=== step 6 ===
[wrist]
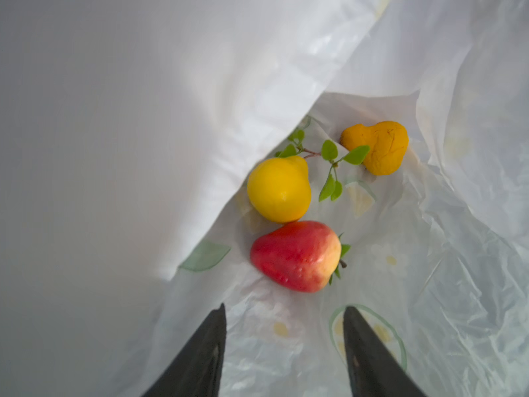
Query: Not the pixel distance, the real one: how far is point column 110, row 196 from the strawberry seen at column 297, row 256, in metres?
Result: about 0.151 metres
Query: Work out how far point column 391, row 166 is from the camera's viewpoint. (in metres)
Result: about 0.253 metres
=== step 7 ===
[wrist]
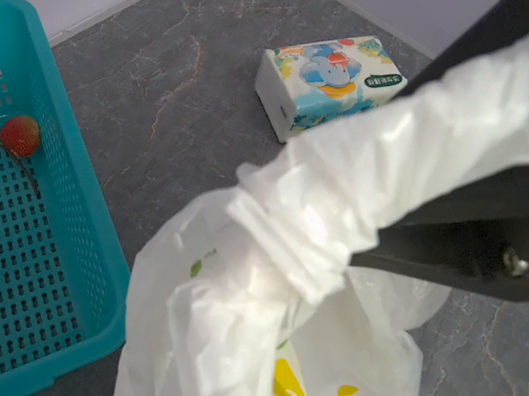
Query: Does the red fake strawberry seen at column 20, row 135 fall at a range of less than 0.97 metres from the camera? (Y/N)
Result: Y
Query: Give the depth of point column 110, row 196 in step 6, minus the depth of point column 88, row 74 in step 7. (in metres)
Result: -0.329 metres
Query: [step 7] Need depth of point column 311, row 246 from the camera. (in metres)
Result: about 0.069 metres
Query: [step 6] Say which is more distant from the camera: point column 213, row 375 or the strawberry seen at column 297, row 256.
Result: the strawberry seen at column 297, row 256
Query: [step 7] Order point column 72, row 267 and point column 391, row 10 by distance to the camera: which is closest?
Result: point column 72, row 267
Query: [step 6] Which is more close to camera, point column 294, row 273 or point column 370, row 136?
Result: point column 294, row 273
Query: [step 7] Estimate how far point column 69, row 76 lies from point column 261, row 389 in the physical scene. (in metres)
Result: about 0.523 metres
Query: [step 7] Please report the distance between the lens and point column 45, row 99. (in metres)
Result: about 0.362 metres
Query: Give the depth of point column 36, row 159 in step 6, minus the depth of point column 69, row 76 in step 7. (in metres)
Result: -0.333 metres
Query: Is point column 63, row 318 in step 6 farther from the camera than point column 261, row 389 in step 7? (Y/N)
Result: Y
